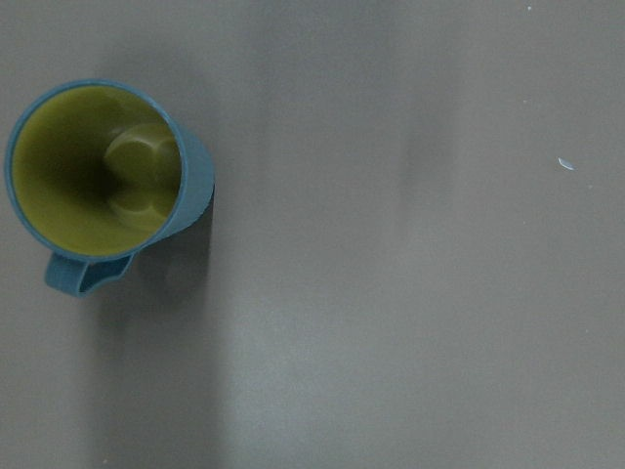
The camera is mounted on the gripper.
Looking at this photo, what's the depth of point (513,133)?

I'd say 0.319 m.

Can you tell how far the cup at (106,175) is from the camera?

Its depth is about 0.302 m.

Quick one: the handle at (84,275) or point (432,382), which is farther out from the camera?

It would be point (432,382).

Please estimate how far the handle at (84,275) lies from the cup at (106,175).

Looks like 0.093 m.

